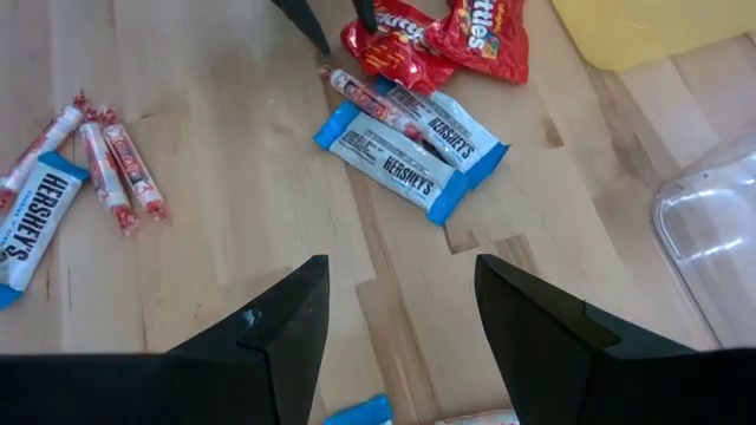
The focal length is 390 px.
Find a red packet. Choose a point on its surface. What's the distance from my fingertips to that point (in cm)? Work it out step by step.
Where the fingertips would meet: at (413, 276), depth: about 10.9 cm
Red packet: at (478, 37), depth: about 23.8 cm
Forward = object depth - fingertip depth = 23.8 - 10.9 = 12.9 cm
Right of the fingertips: about 5.3 cm
Down from the fingertips: about -12.6 cm
Total distance = sqrt(forward^2 + right^2 + down^2) = sqrt(12.9^2 + 5.3^2 + (-12.6)^2) = 18.8 cm
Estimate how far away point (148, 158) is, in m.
0.240
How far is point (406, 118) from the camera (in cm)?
22.3
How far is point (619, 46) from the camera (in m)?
0.218
